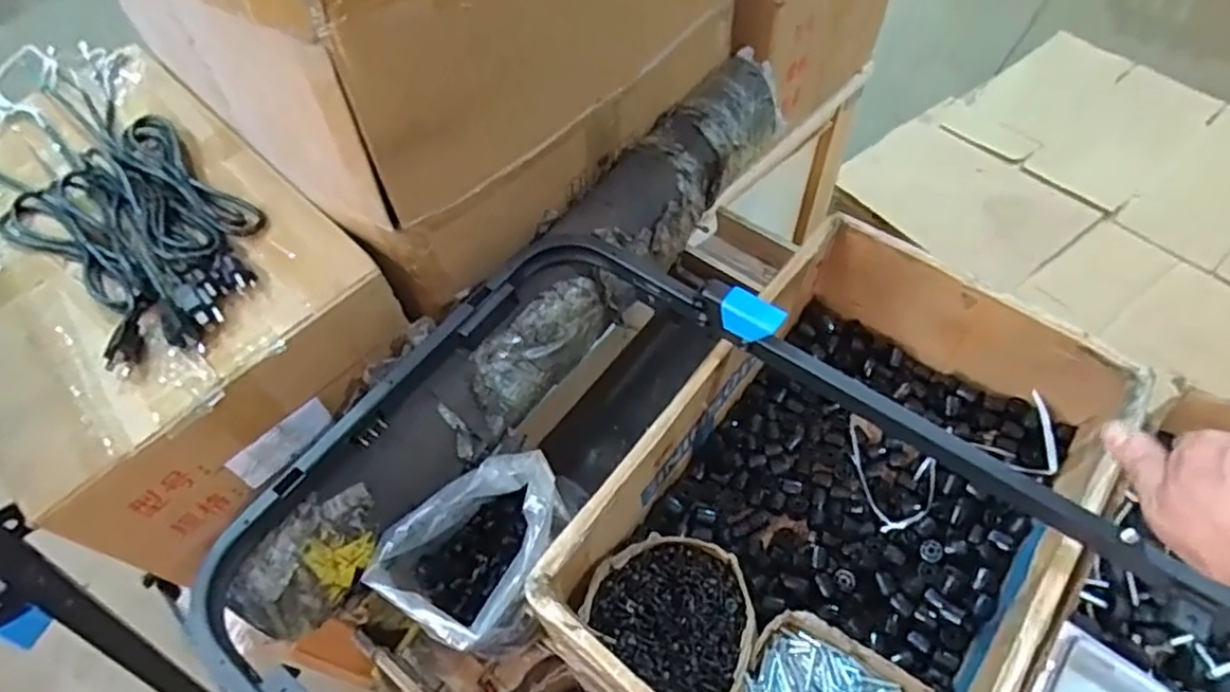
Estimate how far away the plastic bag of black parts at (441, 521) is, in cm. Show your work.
Opposite edges: (544, 456), (413, 622)
Actual size ≈ 20.4 cm
Size in pixels = √((544 - 413)² + (622 - 456)²) = 211 px
Focal length ≈ 690 px
Distance from the camera = focal length × actual size / size in pixels = 690 × 20.4 / 211 = 66.7 cm
